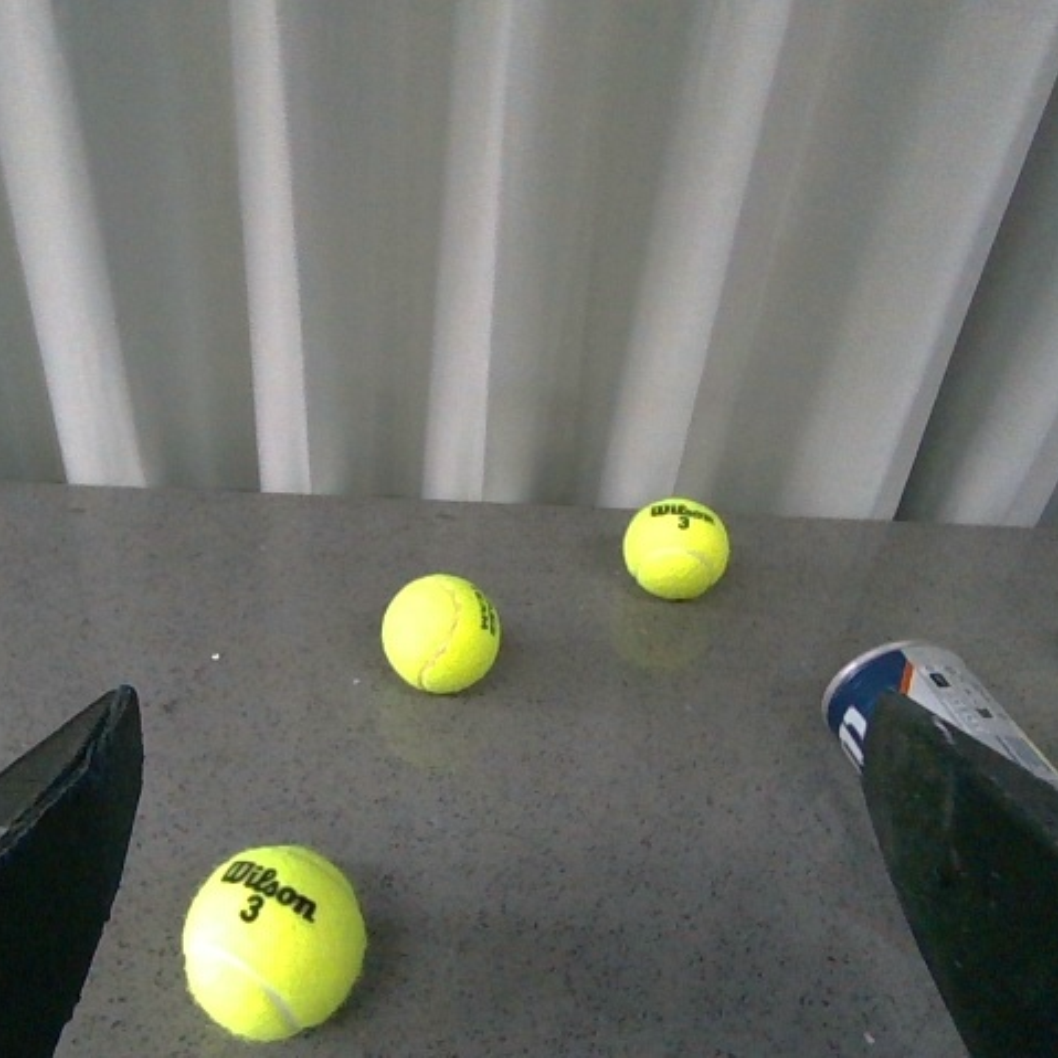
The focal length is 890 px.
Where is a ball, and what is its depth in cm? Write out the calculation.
Position in the image: (274, 930)
Opposite edges: (208, 877), (336, 1006)
Apparent span = √((336 - 208)² + (1006 - 877)²) = 182 px
Physical span ≈ 6.6 cm
Distance = focal length × physical span / apparent span = 890 × 6.6 / 182 = 32.3 cm
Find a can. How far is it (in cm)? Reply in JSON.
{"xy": [928, 672], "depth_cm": 41.8}
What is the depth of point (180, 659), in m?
0.526
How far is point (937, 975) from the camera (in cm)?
8.8
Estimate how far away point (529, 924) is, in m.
0.385
